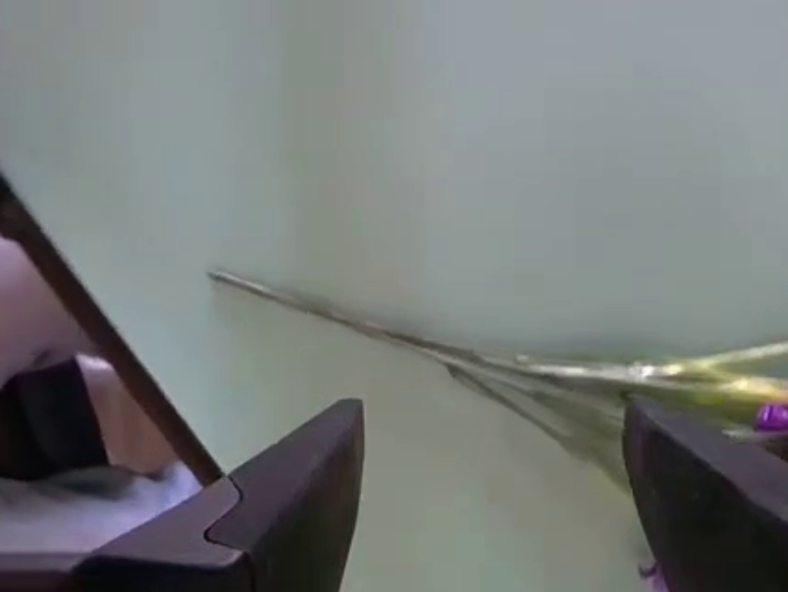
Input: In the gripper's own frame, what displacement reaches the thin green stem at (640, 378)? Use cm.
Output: 7.1 to the right, 5.8 down, 14.3 forward
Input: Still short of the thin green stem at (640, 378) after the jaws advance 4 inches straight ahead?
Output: Yes.
